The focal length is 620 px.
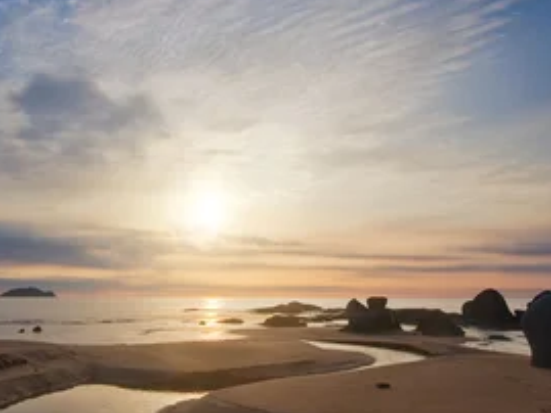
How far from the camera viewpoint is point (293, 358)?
130 feet

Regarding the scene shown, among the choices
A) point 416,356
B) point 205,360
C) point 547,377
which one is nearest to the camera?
point 547,377

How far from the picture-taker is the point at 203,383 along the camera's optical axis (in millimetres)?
32136

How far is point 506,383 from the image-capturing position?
1070 inches

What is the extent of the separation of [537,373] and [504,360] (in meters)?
5.67

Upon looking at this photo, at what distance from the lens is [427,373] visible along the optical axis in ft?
102

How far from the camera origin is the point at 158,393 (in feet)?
95.8

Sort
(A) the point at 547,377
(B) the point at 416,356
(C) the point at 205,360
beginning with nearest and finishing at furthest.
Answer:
(A) the point at 547,377, (C) the point at 205,360, (B) the point at 416,356

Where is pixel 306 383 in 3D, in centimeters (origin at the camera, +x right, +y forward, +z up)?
(119, 2809, -785)

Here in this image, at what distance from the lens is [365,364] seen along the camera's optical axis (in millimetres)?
39826

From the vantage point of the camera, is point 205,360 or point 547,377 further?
point 205,360

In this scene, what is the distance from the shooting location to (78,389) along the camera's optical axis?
1174 inches

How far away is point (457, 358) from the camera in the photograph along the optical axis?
125 feet

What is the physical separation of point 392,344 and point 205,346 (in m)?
18.2

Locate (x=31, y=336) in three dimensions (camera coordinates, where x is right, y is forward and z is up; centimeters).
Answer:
(-2452, 5960, -1314)

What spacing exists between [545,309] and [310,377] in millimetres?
12786

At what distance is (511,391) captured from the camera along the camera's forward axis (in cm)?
2509

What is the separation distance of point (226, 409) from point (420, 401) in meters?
6.89

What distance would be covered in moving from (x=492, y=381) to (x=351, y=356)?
15810mm

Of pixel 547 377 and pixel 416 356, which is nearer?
pixel 547 377

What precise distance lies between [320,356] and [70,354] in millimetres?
15960

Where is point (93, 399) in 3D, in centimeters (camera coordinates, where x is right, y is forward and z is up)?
(-807, 2657, -855)
